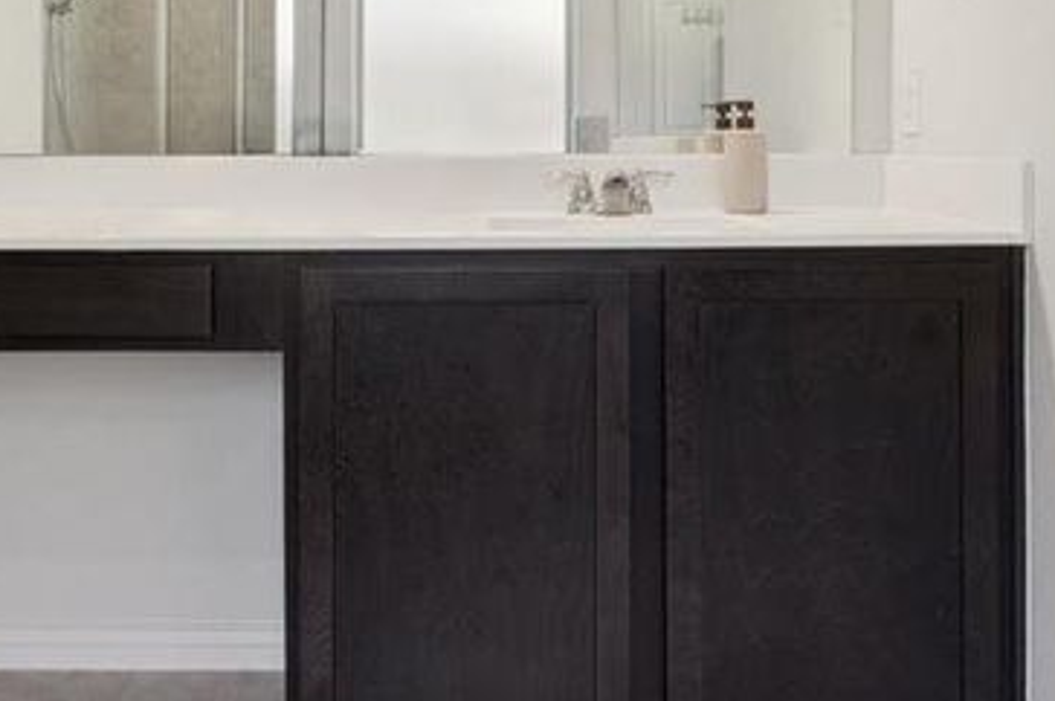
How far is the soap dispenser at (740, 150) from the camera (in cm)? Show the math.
Opposite edges: (735, 99), (749, 216)
True size ≈ 20.6 cm
Size in the image = √((749 − 735)² + (216 − 99)²) = 118 px
Focal length ≈ 1290 px
Depth = focal length × true size ÷ size in the image = 1290 × 20.6 ÷ 118 = 225.2 cm
